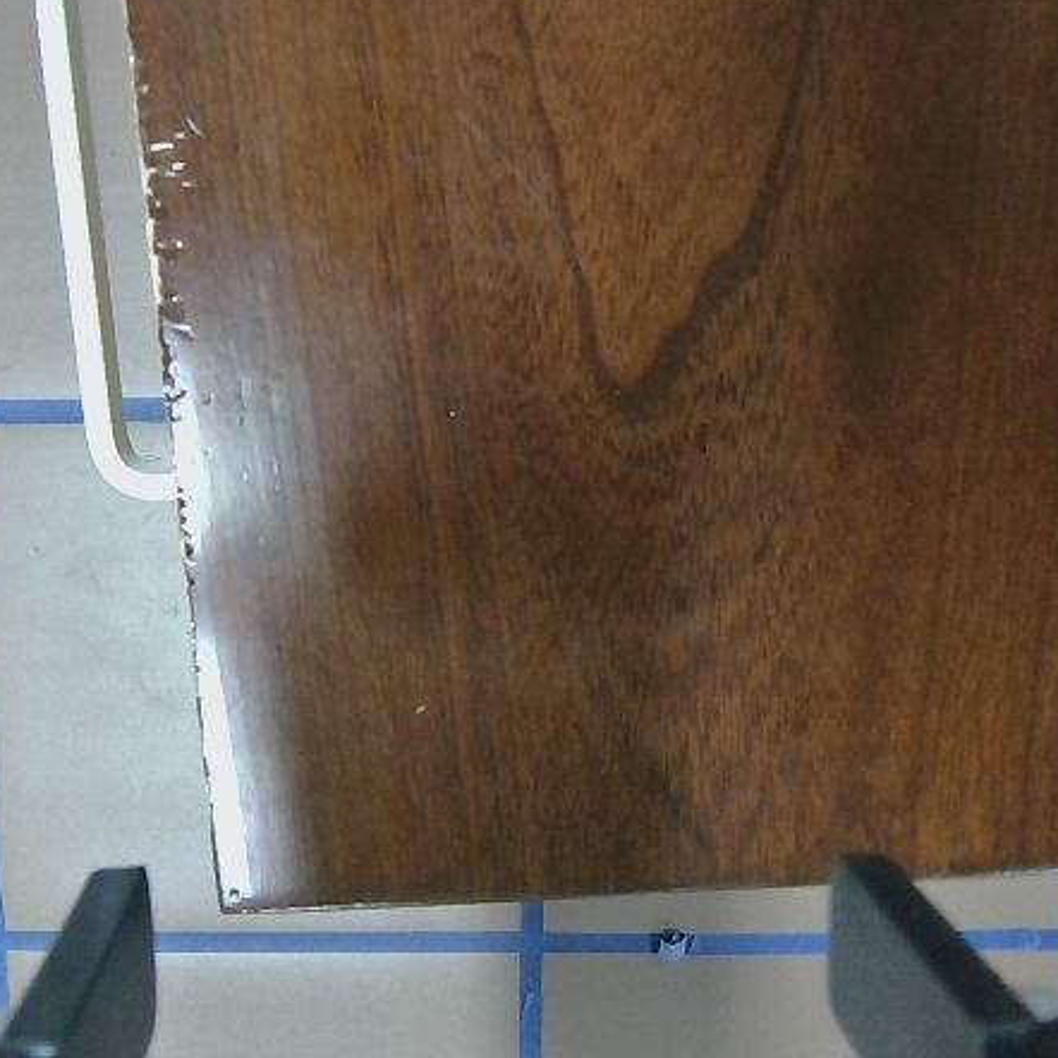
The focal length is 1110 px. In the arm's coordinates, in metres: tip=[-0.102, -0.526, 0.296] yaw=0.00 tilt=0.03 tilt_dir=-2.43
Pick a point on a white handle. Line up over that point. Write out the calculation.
White handle: at (58, 22)
Spot straight below the gripper: (462, 687)
Offset right in the picture ≈ -0.107 m
Offset up in the picture ≈ 0.168 m
Picture right, in the arm's axes = (cos(yaw), sin(yaw)) = (cos(0.00), sin(0.00)) = (1.000, 0.000)
Picture up, in the arm's axes = (-sin(yaw), cos(yaw)) = (0.000, 1.000)
Move = offset right × picture right + offset up × picture up = -0.107 × (1.000, 0.000) + 0.168 × (0.000, 1.000) = (-0.107, 0.168) m
New position = tip + move = (-0.102, -0.526) + (-0.107, 0.168) = (-0.209, -0.358) m
Distance to move = √((-0.107)² + 0.168²) = 0.199 m
Already lined up (within 0.02 m)? 0.199 ≥ 0.02, so no
